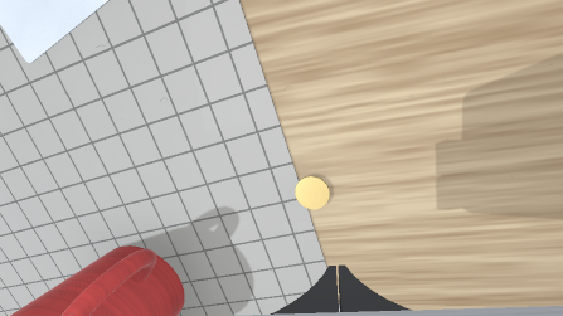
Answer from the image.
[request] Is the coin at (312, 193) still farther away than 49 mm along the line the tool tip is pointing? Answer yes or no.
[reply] yes
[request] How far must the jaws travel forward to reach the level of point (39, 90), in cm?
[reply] 8.6 cm
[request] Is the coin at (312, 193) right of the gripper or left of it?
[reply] left
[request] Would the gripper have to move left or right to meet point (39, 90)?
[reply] left
